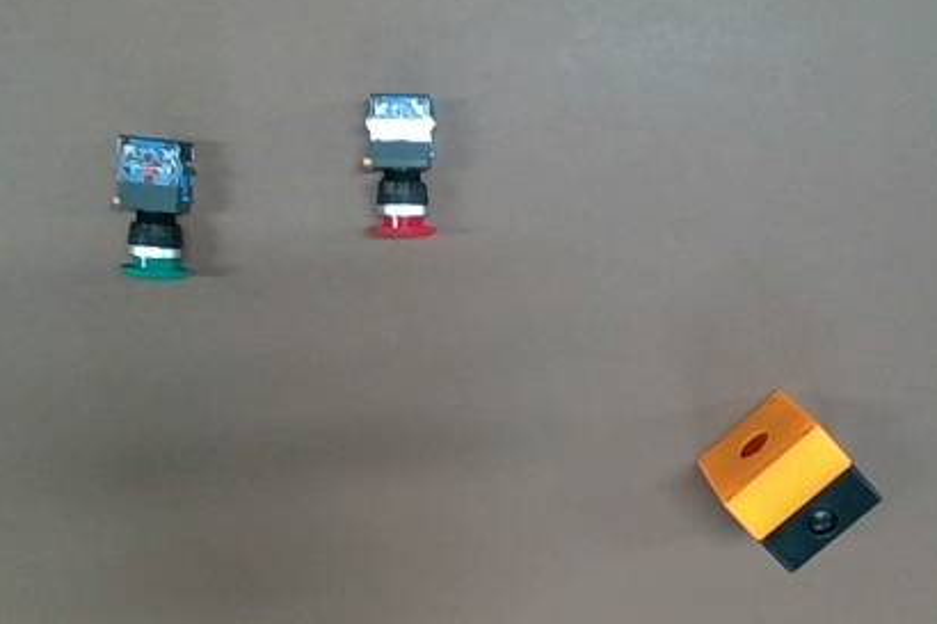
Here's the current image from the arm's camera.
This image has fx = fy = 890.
To fit around the orange block, the fingers should spread 7.2 cm.
Looking through the camera, the orange block is about 51.9 cm away.
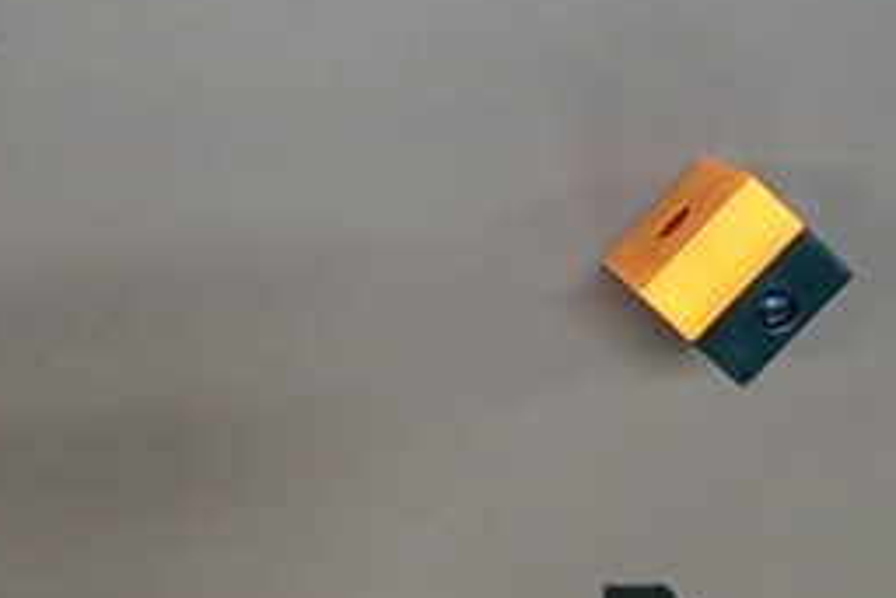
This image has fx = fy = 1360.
Looking through the camera, the orange block is about 59.4 cm away.
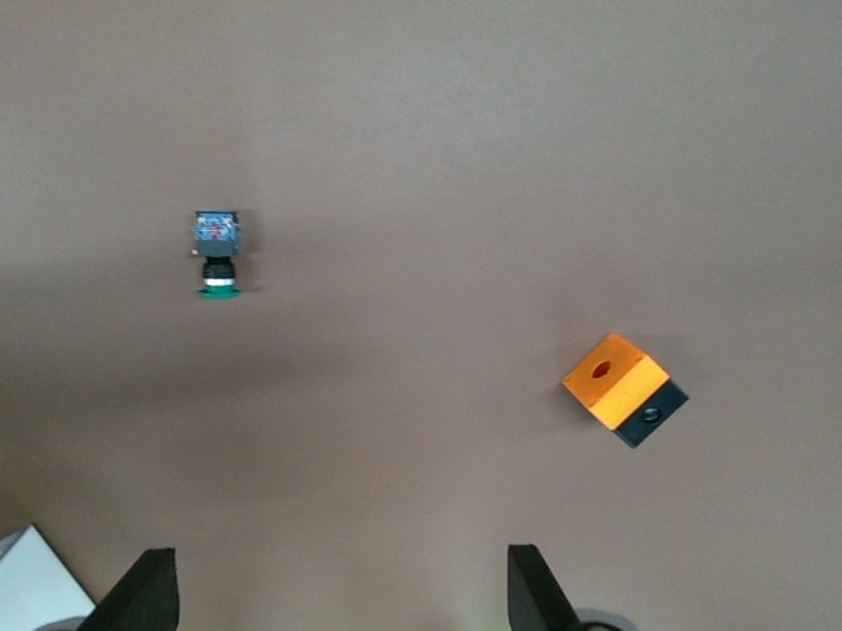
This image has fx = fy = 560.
Looking through the camera, the orange block is about 52.1 cm away.
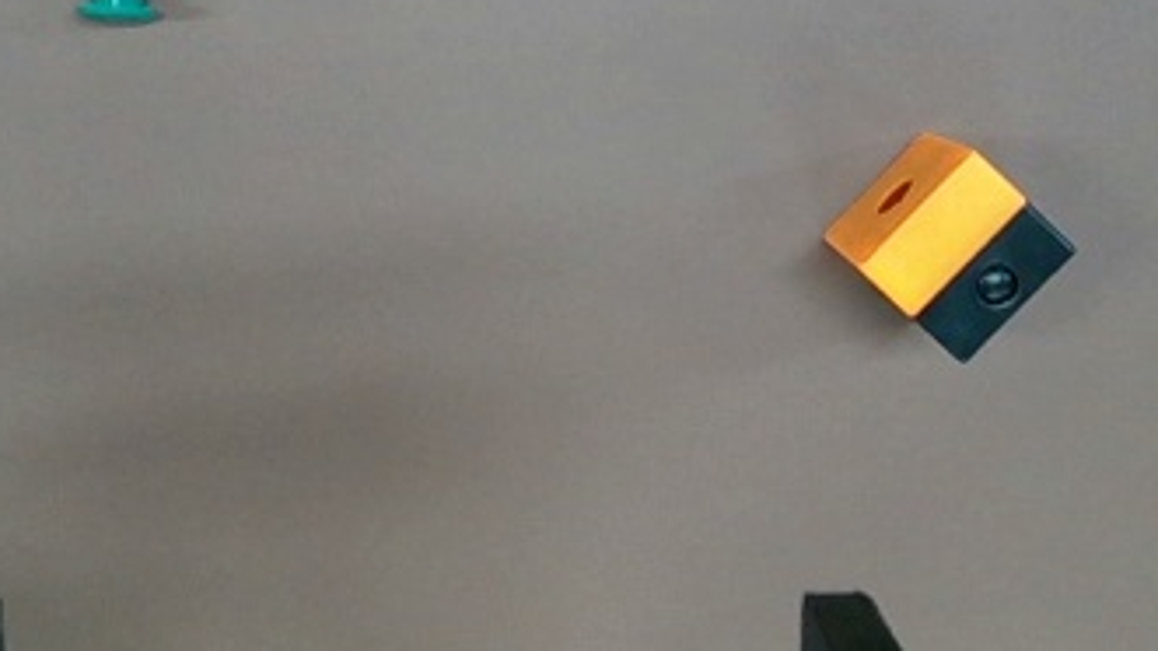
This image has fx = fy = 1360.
Looking through the camera, the orange block is about 58.8 cm away.
